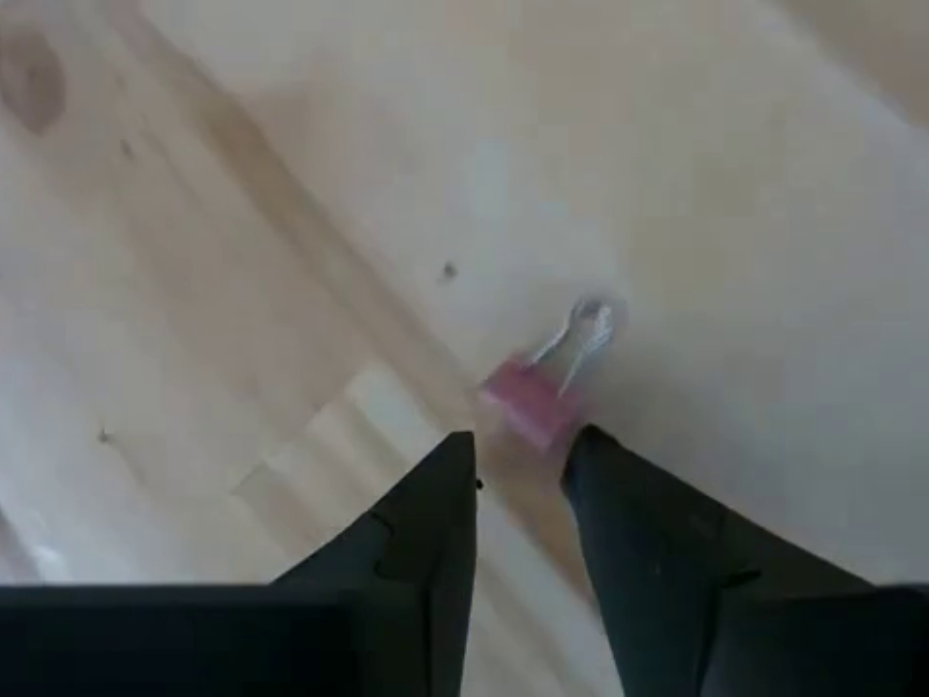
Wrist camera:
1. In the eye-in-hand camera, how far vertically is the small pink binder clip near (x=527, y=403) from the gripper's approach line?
Shift 13 mm up to line up.
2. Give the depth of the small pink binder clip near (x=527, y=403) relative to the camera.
Close to 102 mm.
